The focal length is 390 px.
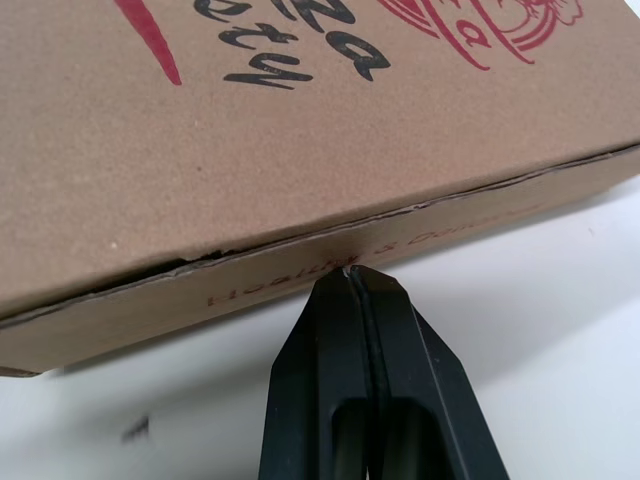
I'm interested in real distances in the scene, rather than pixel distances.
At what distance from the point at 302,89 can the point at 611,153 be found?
8.7cm

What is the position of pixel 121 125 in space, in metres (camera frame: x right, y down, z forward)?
(-0.034, -0.020, 0.066)

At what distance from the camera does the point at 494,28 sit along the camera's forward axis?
0.110 meters

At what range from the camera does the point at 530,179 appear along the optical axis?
0.309ft

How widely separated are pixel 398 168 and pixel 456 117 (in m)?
0.024

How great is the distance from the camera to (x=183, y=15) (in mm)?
78

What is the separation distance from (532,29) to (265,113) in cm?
9.4

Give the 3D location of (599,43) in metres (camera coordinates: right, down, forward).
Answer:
(0.088, -0.063, 0.122)

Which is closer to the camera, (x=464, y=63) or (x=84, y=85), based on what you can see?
(x=84, y=85)

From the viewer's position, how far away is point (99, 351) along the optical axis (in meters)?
0.090

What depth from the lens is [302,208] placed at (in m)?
0.066

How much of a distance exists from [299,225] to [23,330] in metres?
0.046

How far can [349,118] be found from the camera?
3.07 inches

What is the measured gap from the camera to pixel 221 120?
70 millimetres

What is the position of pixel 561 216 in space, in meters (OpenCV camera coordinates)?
(0.098, -0.010, 0.158)

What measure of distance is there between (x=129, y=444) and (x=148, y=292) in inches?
2.42

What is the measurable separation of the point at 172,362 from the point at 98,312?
0.049 metres

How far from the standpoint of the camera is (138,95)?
68 mm

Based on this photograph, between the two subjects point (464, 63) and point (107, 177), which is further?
point (464, 63)

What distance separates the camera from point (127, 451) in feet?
0.329

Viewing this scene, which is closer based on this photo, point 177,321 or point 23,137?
point 23,137
